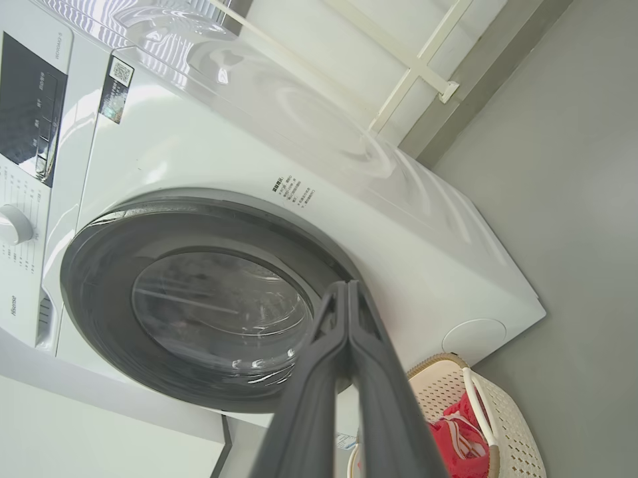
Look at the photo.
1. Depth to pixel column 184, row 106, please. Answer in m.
0.372
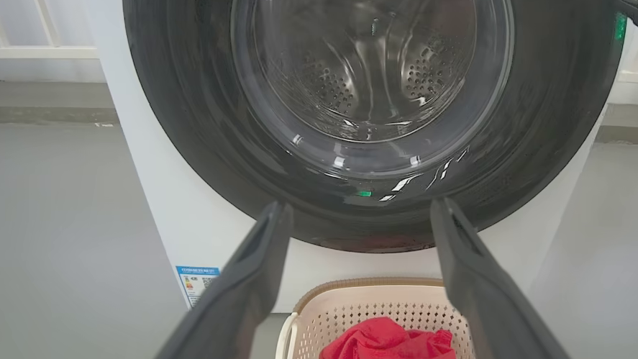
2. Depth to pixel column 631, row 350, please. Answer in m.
0.560
